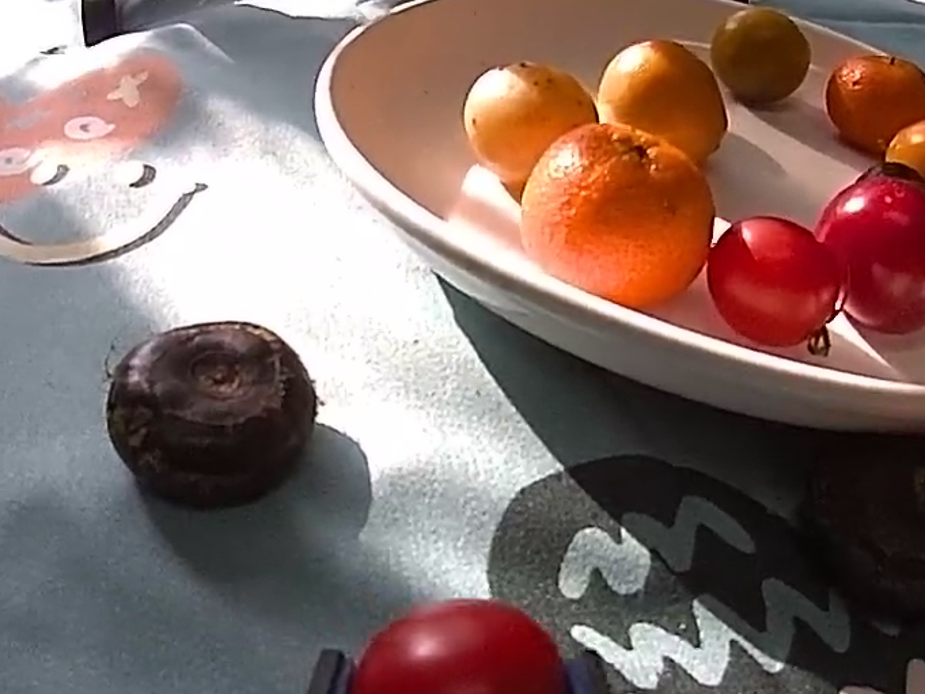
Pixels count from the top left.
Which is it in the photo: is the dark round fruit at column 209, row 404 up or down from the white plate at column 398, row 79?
down
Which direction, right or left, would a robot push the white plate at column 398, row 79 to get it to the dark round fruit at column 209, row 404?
left
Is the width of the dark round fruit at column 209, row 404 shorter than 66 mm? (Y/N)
Y
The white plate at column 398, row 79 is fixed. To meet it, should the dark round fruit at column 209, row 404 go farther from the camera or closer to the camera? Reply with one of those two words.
farther
